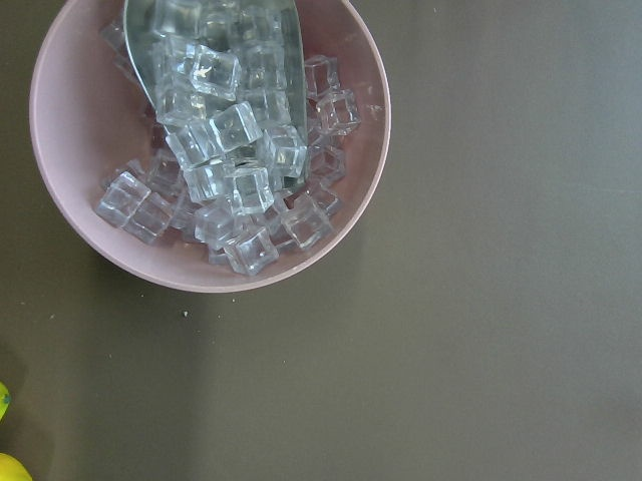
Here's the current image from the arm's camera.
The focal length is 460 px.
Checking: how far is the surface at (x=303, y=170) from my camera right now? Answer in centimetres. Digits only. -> 27.3
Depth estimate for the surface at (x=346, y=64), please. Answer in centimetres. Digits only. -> 29.6
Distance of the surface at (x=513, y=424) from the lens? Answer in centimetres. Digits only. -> 37.4
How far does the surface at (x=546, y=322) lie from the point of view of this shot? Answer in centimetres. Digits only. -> 37.3
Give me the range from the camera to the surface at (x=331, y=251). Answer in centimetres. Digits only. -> 36.1
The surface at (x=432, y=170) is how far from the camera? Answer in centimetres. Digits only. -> 36.5
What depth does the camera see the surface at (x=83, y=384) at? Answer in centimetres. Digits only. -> 35.2
